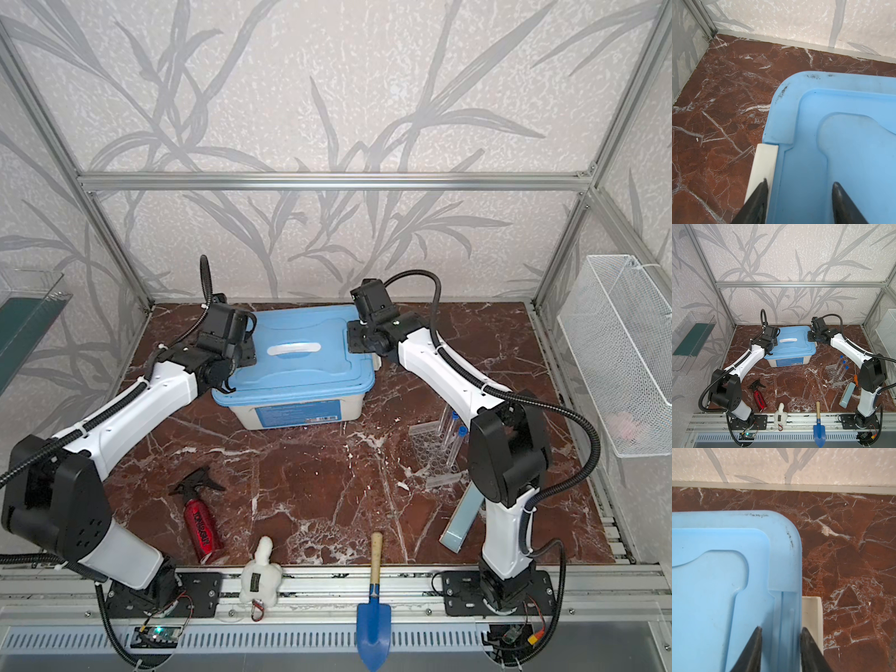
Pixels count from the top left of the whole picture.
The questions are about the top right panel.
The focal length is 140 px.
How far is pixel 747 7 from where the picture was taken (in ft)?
1.259

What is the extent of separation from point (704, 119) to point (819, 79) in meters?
0.302

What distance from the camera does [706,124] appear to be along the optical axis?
0.334 metres

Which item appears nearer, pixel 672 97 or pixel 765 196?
pixel 765 196

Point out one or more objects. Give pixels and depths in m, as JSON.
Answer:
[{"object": "white latch", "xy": [763, 160], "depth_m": 0.104}, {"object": "lid", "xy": [880, 160], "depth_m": 0.101}]

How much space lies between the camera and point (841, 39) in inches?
14.53

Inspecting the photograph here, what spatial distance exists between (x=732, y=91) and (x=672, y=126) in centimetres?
14.8

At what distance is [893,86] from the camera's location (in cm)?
12.0

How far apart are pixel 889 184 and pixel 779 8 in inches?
16.08

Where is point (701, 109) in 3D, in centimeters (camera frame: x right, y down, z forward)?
(-19.2, -0.5, 35.1)

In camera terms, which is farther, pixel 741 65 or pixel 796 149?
pixel 741 65

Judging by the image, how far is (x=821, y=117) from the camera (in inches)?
4.73

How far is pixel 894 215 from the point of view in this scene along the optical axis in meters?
0.088

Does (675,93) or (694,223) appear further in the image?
(675,93)

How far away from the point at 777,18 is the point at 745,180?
0.385m

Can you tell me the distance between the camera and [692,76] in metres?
0.392

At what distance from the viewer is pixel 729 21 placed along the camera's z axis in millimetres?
443

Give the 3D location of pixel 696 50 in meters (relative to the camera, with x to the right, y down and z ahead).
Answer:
(-0.271, -0.179, 0.467)
